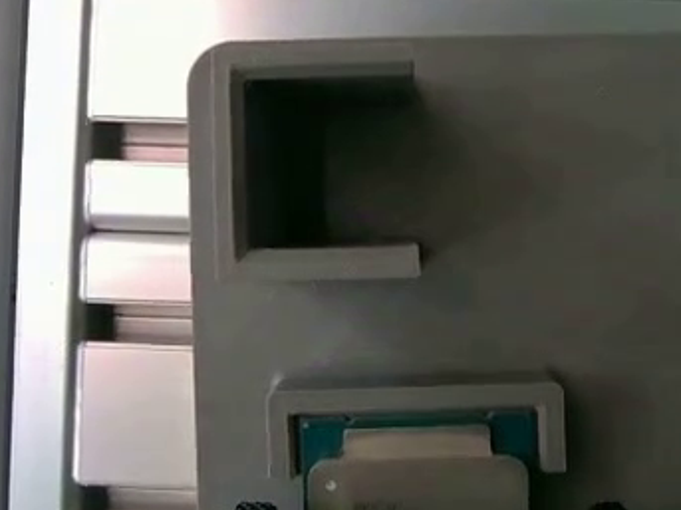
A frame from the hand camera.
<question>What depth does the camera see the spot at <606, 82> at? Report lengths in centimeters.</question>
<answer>16.0 centimeters</answer>
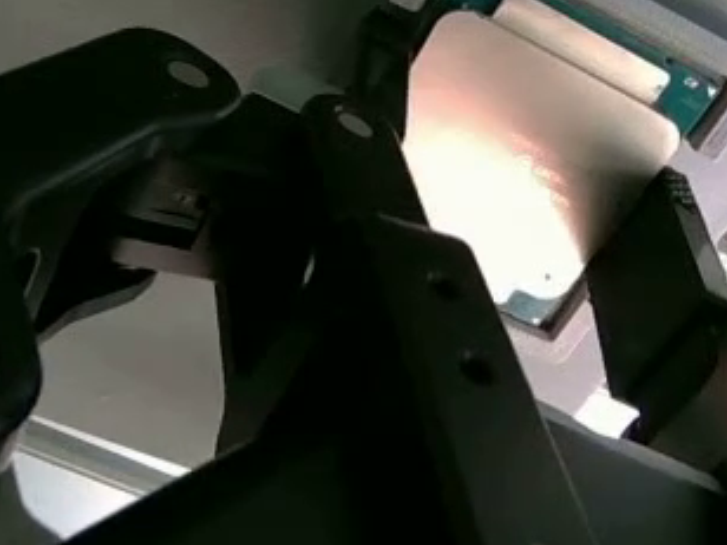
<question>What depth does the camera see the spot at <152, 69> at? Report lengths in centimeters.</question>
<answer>10.7 centimeters</answer>
